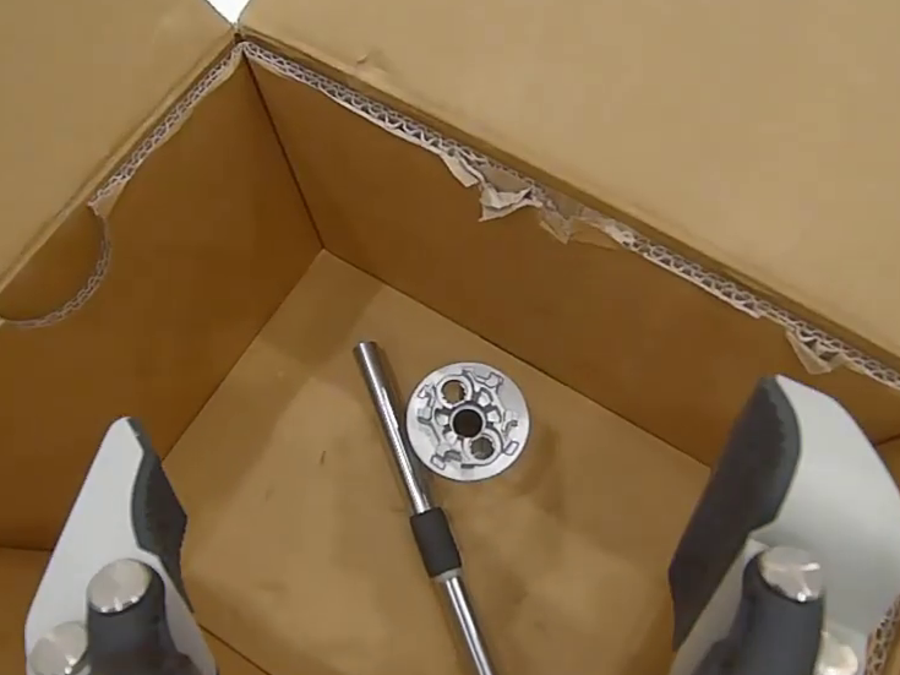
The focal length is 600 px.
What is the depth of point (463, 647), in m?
0.29
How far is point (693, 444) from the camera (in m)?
0.32
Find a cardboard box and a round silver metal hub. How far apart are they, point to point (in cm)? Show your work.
Cardboard box: at (14, 202), depth ≈ 20.1 cm
Round silver metal hub: at (465, 423), depth ≈ 28.5 cm
Offset across the image ≈ 17.9 cm
Depth offset = 28.5 − 20.1 = 8.4 cm
Distance = √(offset across the image² + depth offset²) = √(17.9² + 8.4²) = 19.8 cm
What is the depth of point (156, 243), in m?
0.25
